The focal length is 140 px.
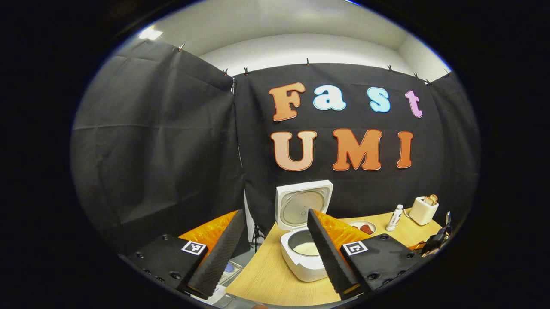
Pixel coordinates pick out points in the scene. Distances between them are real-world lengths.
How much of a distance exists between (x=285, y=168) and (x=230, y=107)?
72.4 centimetres

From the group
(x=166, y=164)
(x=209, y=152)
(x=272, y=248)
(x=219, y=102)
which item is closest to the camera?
(x=166, y=164)

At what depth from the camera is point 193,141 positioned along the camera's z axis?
26.38 inches

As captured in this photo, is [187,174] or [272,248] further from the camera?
[187,174]

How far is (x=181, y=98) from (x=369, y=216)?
1482 millimetres

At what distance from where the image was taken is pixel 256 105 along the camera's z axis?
1.064 metres

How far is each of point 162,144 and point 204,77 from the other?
2.008 ft

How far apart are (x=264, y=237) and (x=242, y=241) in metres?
0.231

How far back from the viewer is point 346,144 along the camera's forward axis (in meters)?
0.827

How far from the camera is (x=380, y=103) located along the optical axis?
723mm

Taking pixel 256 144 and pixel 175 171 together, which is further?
pixel 256 144

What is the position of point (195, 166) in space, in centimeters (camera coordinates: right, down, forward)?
(-44.3, 7.6, 66.8)

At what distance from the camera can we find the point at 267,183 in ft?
3.568

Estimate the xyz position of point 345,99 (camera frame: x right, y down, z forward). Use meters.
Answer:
(0.501, -0.446, 0.816)

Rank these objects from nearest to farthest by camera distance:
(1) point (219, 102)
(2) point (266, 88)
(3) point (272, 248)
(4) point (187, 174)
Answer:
1. (3) point (272, 248)
2. (4) point (187, 174)
3. (1) point (219, 102)
4. (2) point (266, 88)

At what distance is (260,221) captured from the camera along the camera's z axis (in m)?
1.128

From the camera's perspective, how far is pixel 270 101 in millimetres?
1006

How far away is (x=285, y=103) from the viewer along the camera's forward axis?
3.163 feet

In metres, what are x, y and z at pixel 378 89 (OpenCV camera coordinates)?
(0.798, -0.571, 0.710)

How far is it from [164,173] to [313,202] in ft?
2.205

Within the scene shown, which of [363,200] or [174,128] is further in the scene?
[363,200]

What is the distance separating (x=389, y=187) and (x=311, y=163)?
65.3 cm

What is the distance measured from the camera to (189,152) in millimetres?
641
